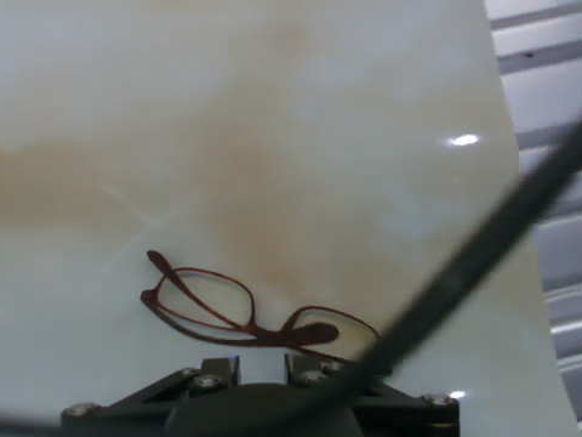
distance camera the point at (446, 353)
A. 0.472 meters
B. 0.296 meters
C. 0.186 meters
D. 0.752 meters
B.
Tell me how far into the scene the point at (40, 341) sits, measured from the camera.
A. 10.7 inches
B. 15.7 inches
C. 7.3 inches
A.
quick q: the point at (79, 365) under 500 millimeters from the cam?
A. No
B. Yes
B.
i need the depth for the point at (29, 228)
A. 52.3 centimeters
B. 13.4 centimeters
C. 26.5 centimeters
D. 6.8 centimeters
C.
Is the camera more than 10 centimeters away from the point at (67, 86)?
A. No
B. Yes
B.
